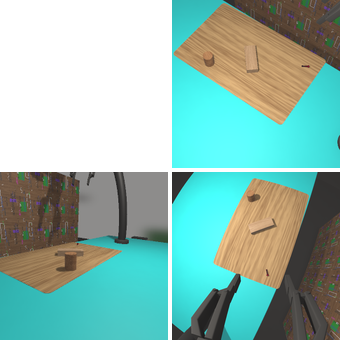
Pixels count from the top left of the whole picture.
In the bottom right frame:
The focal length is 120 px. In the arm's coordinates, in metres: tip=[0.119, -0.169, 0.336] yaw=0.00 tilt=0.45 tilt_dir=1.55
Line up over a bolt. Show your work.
Bolt: pixel (267, 272)
Going straight down, the gripper lands at: (265, 271)
Error right in the image ≈ 0.006 m
Error up in the image ≈ -0.005 m
Image right, in the arm's axes = (cos(yaw), sin(yaw)) = (cos(0.00), sin(0.00)) = (1.000, 0.000)
Image up, in the arm's axes = (-sin(yaw), cos(yaw)) = (0.000, 1.000)
Move = error right × image right + error up × image up = 0.006 × (1.000, 0.000) + (-0.005) × (0.000, 1.000) = (0.006, -0.005) m
Goal = tip + move = (0.119, -0.169) + (0.006, -0.005) = (0.125, -0.174) m
Distance to move = √(0.006² + (-0.005)²) = 0.008 m
Already lined up (within 0.02 m)? 0.008 < 0.02, so yes
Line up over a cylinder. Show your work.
Cylinder: pixel (250, 196)
Going straight down, the gripper lands at: (265, 271)
Error right in the image ≈ -0.070 m
Error up in the image ≈ 0.318 m
Image right, in the arm's axes = (cos(yaw), sin(yaw)) = (cos(0.00), sin(0.00)) = (1.000, 0.000)
Image up, in the arm's axes = (-sin(yaw), cos(yaw)) = (0.000, 1.000)
Move = error right × image right + error up × image up = -0.070 × (1.000, 0.000) + 0.318 × (0.000, 1.000) = (-0.070, 0.318) m
Goal = tip + move = (0.119, -0.169) + (-0.070, 0.318) = (0.049, 0.149) m
Distance to move = √((-0.070)² + 0.318²) = 0.326 m
Already lined up (within 0.02 m)? 0.326 ≥ 0.02, so no
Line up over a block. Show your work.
Block: pixel (261, 225)
Going straight down, the gripper lands at: (265, 271)
Error right in the image ≈ -0.023 m
Error up in the image ≈ 0.189 m
Image right, in the arm's axes = (cos(yaw), sin(yaw)) = (cos(0.00), sin(0.00)) = (1.000, 0.000)
Image up, in the arm's axes = (-sin(yaw), cos(yaw)) = (0.000, 1.000)
Move = error right × image right + error up × image up = -0.023 × (1.000, 0.000) + 0.189 × (0.000, 1.000) = (-0.023, 0.189) m
Goal = tip + move = (0.119, -0.169) + (-0.023, 0.189) = (0.096, 0.020) m
Distance to move = √((-0.023)² + 0.189²) = 0.190 m
Already lined up (within 0.02 m)? 0.190 ≥ 0.02, so no
